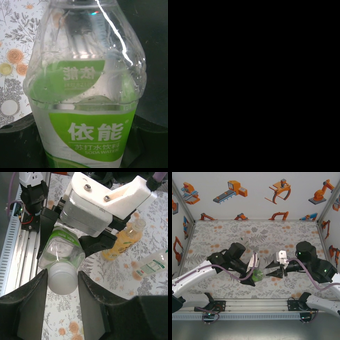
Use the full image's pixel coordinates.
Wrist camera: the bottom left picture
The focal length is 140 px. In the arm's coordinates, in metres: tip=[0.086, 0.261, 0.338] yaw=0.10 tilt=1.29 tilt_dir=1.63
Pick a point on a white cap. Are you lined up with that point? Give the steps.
White cap: pixel (62, 281)
Where the gripper would land if lowered straight down: (62, 273)
Gap right in the picture ≈ 0.000 m
Gap up in the picture ≈ -0.010 m
Picture right, in the arm's axes = (cos(yaw), sin(yaw)) = (cos(0.10), sin(0.10)) = (0.995, 0.100)
Picture up, in the arm's axes = (-sin(yaw), cos(yaw)) = (-0.100, 0.995)
Move = gap right × picture right + gap up × picture up = 0.000 × (0.995, 0.100) + (-0.010) × (-0.100, 0.995) = (0.001, -0.010) m
Goal = tip + move = (0.086, 0.261) + (0.001, -0.010) = (0.087, 0.251) m
Distance to move = √(0.001² + (-0.010)²) = 0.010 m
Lined up (within 0.02 m)? 0.010 < 0.02, so yes
